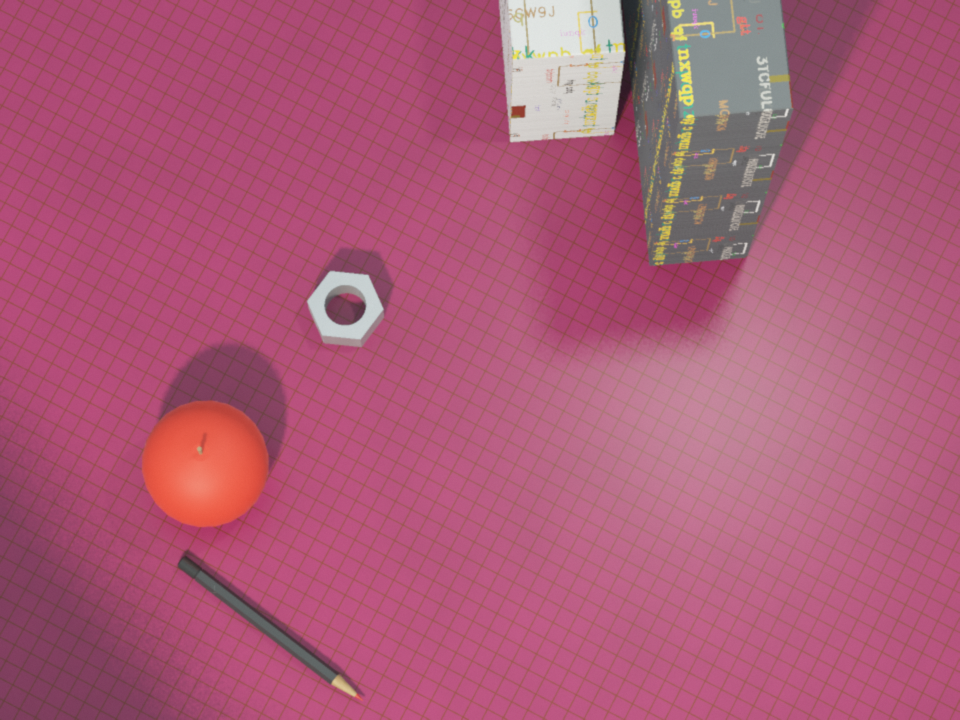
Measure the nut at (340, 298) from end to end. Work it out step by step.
Physical size ~ 4.7 cm
Edges: (329, 272), (362, 345)
Size in pixels = sqrt((362 - 329)**2 + (345 - 272)**2) = 80 px
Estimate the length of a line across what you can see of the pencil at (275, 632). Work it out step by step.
Physical size ~ 13.2 cm
Edges: (180, 559), (362, 700)
Size in pixels = sqrt((362 - 180)**2 + (700 - 559)**2) = 230 px
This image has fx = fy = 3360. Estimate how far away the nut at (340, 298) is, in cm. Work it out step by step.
Depth = focal length * physical size / size in pixels = 3360 * 4.7 / 80 = 197.4 cm
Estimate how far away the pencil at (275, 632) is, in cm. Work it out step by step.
Depth = focal length * physical size / size in pixels = 3360 * 13.2 / 230 = 192.8 cm
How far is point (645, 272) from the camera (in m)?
1.974
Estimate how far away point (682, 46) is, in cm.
169.1
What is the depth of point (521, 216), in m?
1.981
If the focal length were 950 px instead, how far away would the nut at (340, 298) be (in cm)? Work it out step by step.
Depth = focal length * physical size / size in pixels = 950 * 4.7 / 80 = 55.8 cm
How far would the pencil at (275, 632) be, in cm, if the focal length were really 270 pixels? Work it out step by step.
Depth = focal length * physical size / size in pixels = 270 * 13.2 / 230 = 15.5 cm
